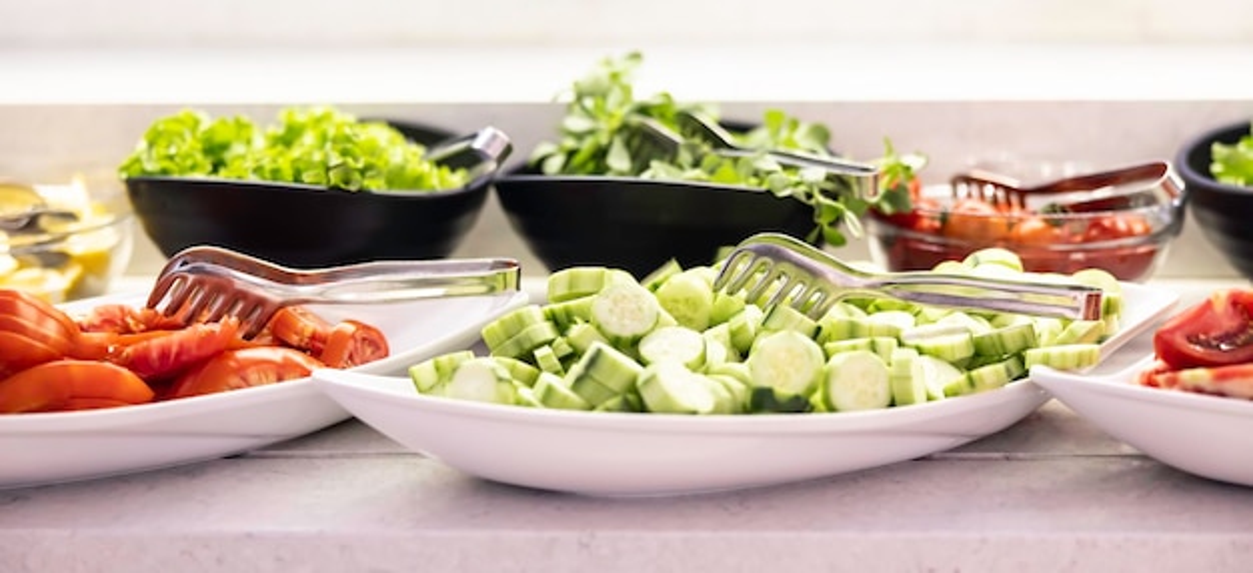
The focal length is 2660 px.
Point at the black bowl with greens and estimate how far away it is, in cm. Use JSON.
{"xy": [315, 207], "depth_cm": 167.1}
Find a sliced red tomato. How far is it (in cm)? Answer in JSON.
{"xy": [243, 371], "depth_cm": 135.7}
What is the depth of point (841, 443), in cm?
127.9
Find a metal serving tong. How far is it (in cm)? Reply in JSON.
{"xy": [843, 281], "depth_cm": 138.6}
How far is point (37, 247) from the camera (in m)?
1.632
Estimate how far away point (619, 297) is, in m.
1.346
